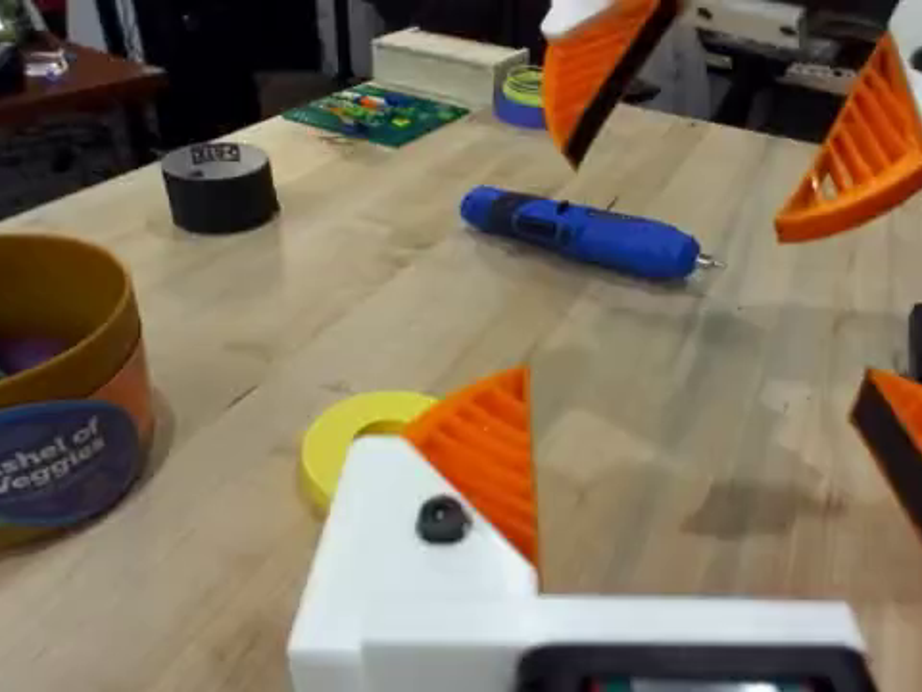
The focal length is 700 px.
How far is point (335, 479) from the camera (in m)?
0.351
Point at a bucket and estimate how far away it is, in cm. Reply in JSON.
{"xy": [39, 416], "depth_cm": 28.2}
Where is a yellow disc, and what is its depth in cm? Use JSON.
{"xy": [363, 423], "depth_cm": 38.6}
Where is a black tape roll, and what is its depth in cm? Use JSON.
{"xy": [221, 187], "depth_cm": 56.1}
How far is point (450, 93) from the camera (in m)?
0.920
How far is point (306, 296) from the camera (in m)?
0.512
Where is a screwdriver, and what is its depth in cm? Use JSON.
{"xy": [582, 229], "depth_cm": 56.5}
